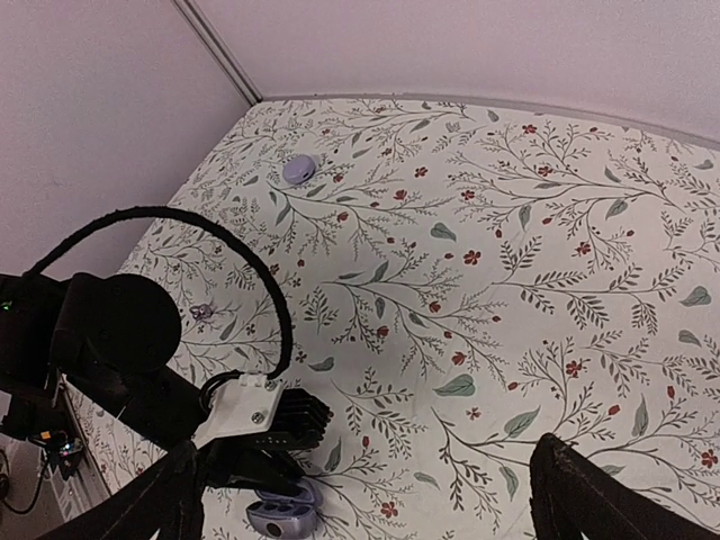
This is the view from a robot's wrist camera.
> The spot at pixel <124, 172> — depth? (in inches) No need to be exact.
26 inches
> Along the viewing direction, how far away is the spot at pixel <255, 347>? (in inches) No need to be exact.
16 inches
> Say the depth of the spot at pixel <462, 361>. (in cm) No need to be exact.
31 centimetres
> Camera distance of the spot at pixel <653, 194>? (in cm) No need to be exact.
30 centimetres
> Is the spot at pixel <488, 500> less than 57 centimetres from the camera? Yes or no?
yes
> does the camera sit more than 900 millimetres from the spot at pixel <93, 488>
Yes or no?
no
